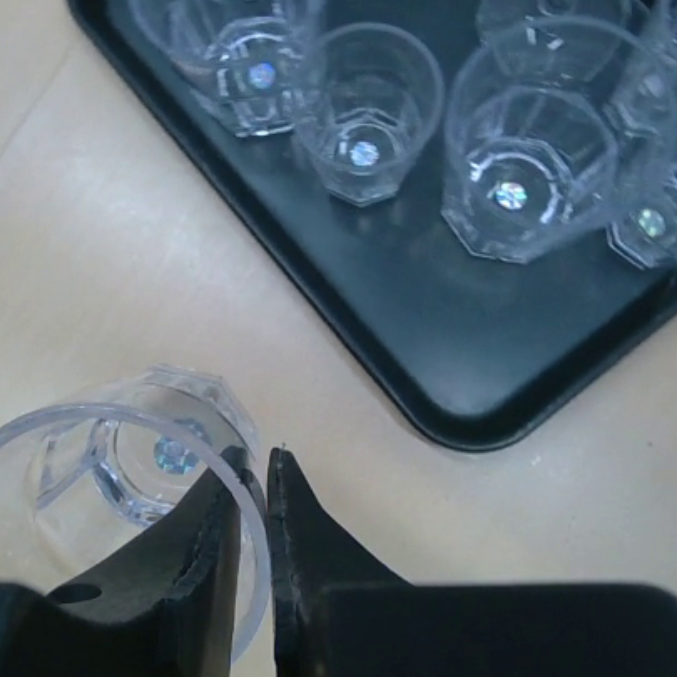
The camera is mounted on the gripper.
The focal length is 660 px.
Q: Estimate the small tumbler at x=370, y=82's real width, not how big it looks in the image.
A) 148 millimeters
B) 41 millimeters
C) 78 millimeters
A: C)
